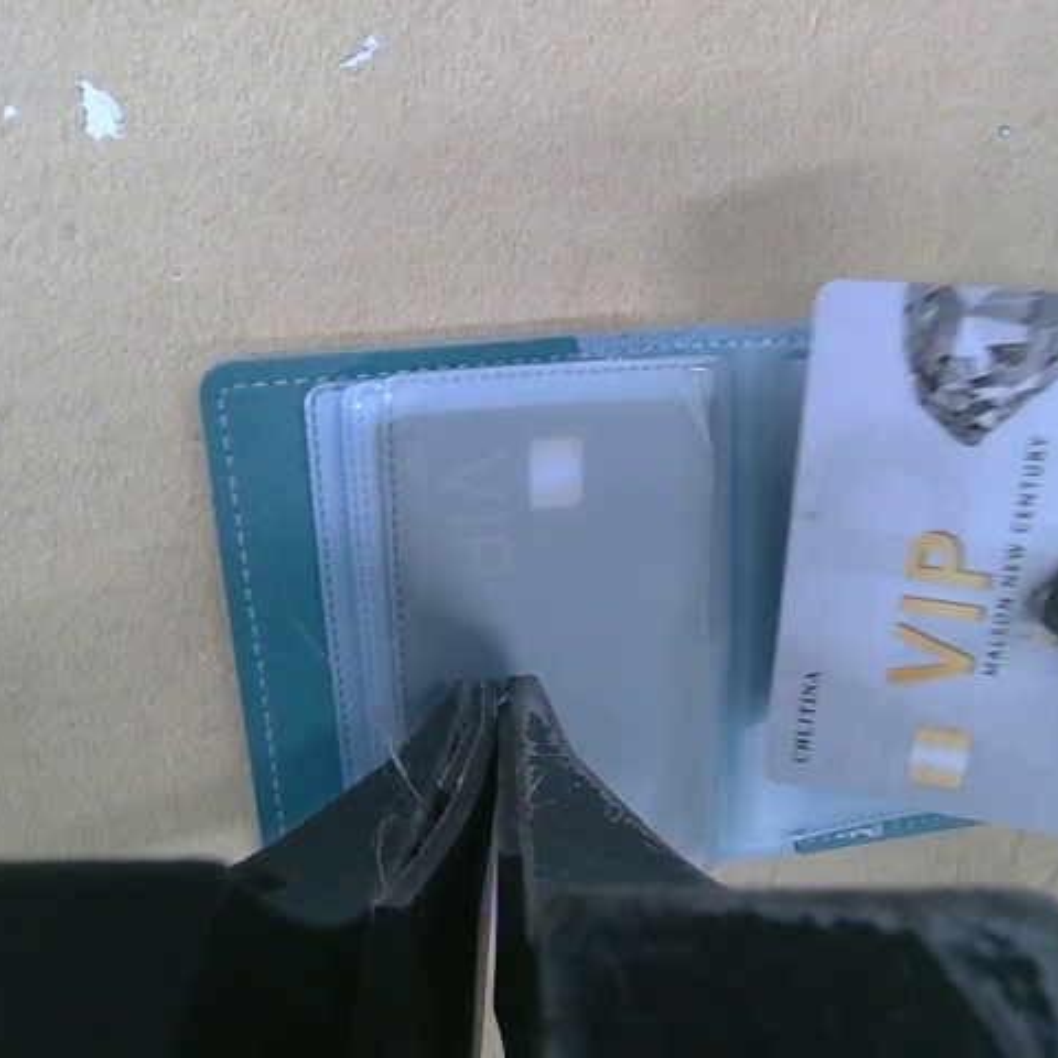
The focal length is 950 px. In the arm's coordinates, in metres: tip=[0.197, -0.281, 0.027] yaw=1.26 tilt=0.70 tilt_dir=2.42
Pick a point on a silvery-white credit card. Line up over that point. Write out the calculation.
Silvery-white credit card: at (1010, 428)
Spot straight below the gripper: (471, 664)
Gap right in the image ~ 0.066 m
Gap up in the image ~ 0.043 m
Image right, in the arm's axes = (cos(yaw), sin(yaw)) = (cos(1.26), sin(1.26)) = (0.306, 0.952)
Image up, in the arm's axes = (-sin(yaw), cos(yaw)) = (-0.952, 0.306)
Move = gap right * image right + gap up * image up = 0.066 * (0.306, 0.952) + 0.043 * (-0.952, 0.306) = (-0.021, 0.076) m
Goal = tip + move = (0.197, -0.281) + (-0.021, 0.076) = (0.176, -0.205) m
Length of the move = sqrt((-0.021)**2 + 0.076**2) = 0.079 m
Lined up before the move (within 0.02 m)? 0.079 >= 0.02, so no
